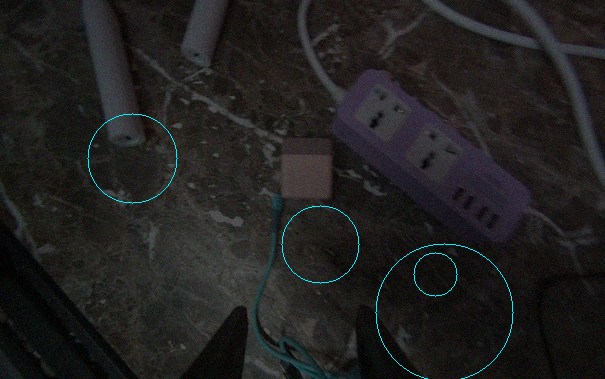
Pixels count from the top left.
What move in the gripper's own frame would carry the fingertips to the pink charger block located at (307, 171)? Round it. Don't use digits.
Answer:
zero centimetres right, then three centimetres up, then nine centimetres forward
